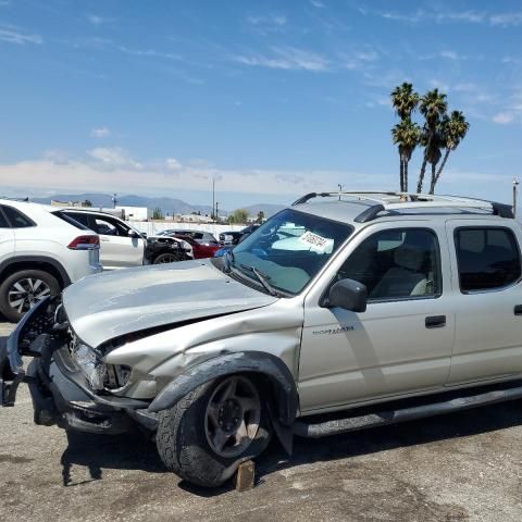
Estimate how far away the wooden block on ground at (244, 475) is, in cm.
367.8
